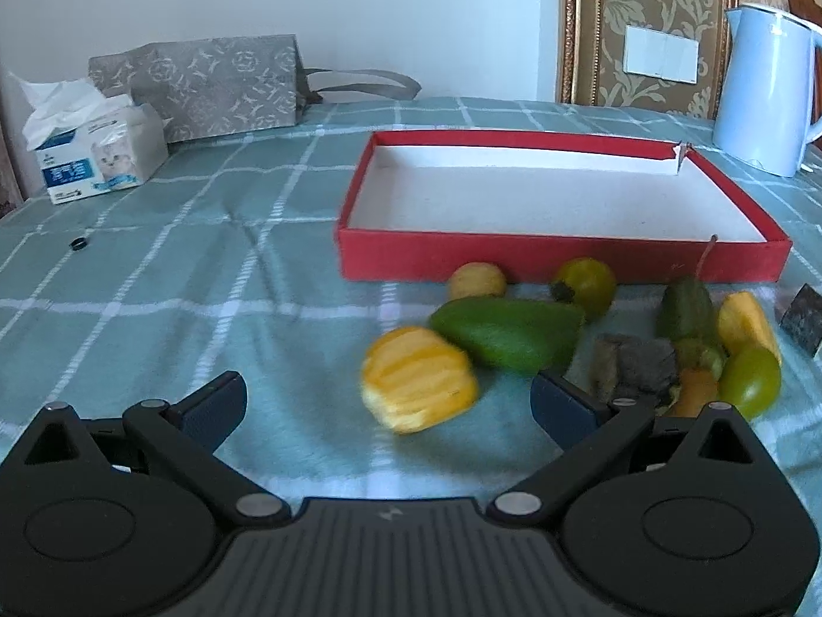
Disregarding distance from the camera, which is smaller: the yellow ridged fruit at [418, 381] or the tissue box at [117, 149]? yellow ridged fruit
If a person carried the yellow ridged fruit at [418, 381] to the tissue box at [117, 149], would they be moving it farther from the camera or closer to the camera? farther
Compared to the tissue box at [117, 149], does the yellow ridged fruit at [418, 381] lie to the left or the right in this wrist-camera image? right
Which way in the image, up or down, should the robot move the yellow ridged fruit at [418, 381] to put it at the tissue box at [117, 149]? up
